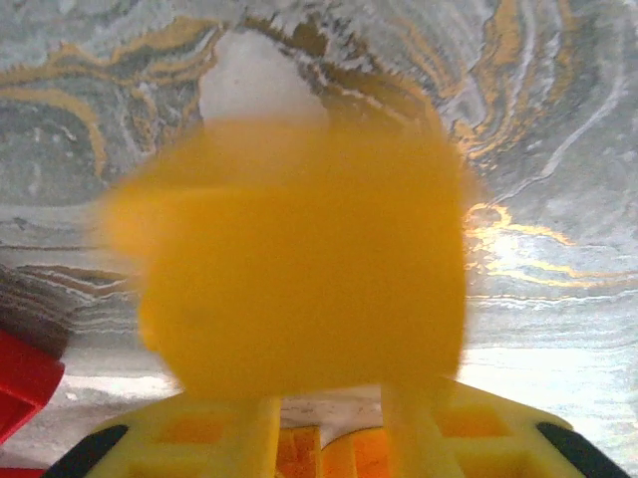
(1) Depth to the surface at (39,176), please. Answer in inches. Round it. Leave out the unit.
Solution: 3
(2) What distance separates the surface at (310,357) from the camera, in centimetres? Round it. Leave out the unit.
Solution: 7
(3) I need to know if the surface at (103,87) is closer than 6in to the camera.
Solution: yes
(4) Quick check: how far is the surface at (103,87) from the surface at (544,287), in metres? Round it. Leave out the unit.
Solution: 0.10
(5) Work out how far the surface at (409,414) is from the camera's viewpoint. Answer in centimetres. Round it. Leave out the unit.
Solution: 7
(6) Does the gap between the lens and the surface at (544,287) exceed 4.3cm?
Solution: yes
